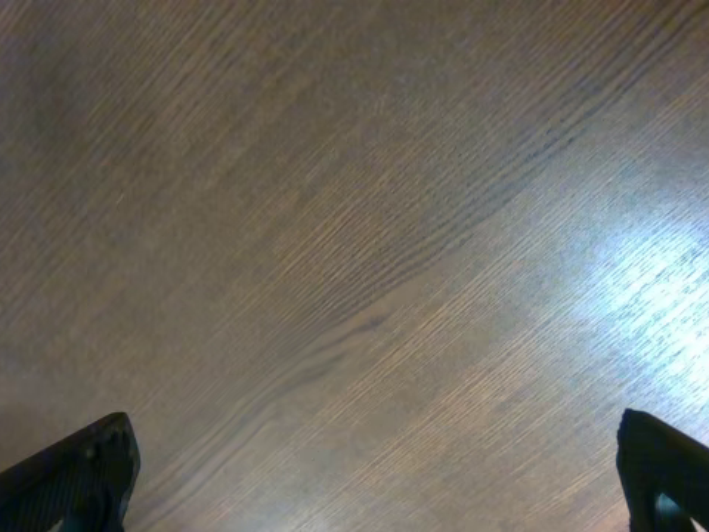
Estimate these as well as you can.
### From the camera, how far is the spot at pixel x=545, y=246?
29.2 cm

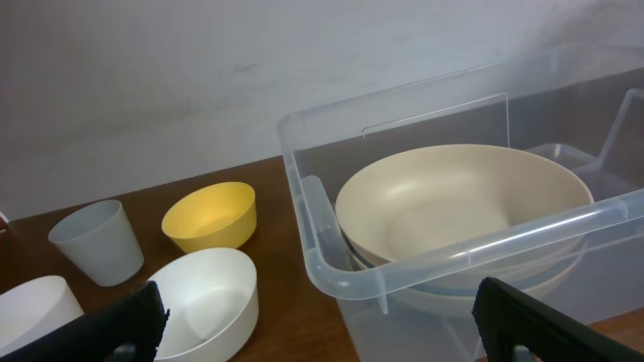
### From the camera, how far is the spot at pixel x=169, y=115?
58.2 cm

